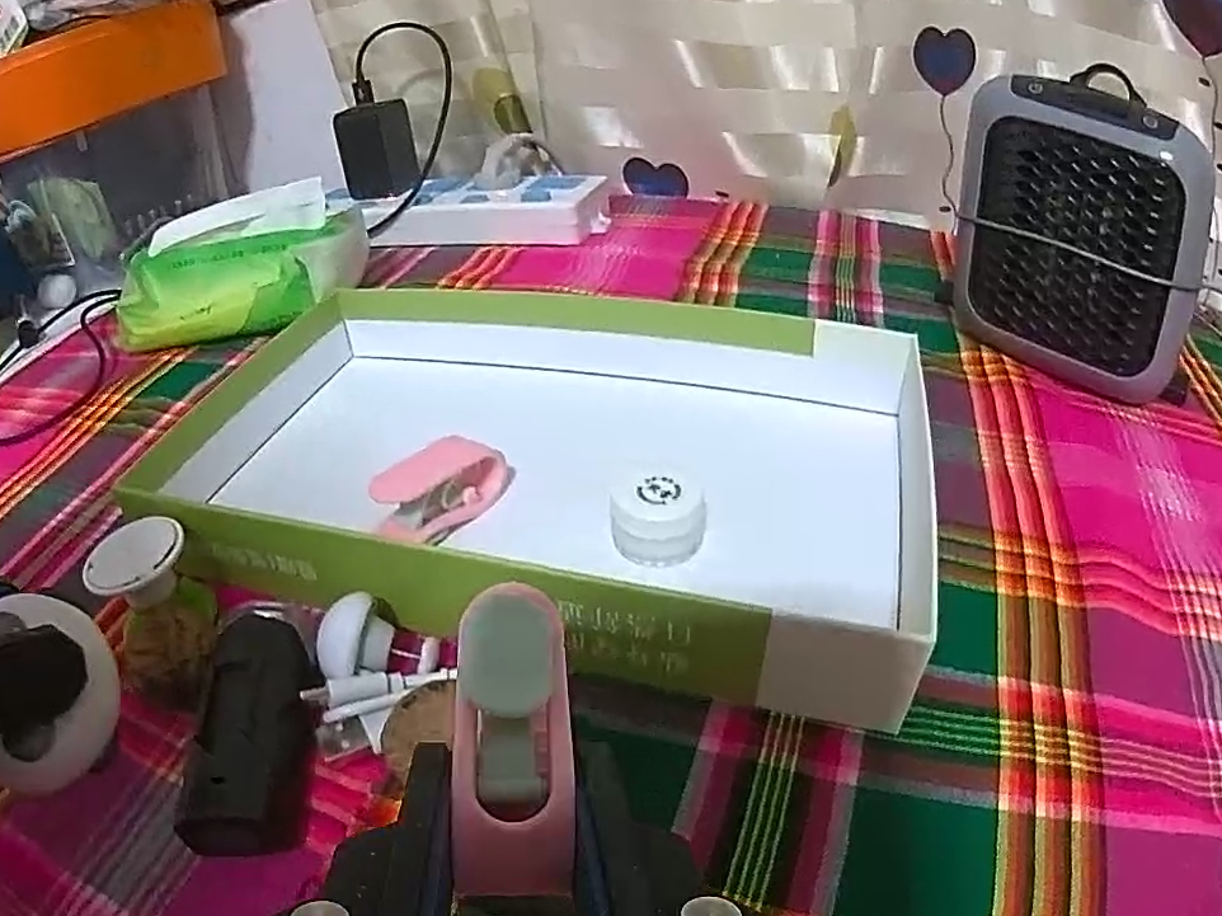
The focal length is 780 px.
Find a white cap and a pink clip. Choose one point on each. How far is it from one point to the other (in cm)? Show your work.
White cap: at (658, 507), depth ≈ 21.7 cm
Pink clip: at (446, 484), depth ≈ 23.4 cm
Difference across the image ≈ 6.1 cm
Depth difference = 23.4 - 21.7 = 1.7 cm
Total distance = sqrt(difference across the image^2 + depth difference^2) = sqrt(6.1^2 + 1.7^2) = 6.3 cm
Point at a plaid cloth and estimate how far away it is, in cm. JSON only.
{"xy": [1131, 673], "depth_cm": 16.9}
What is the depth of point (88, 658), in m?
0.153
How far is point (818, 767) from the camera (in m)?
0.170
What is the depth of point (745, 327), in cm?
26.8
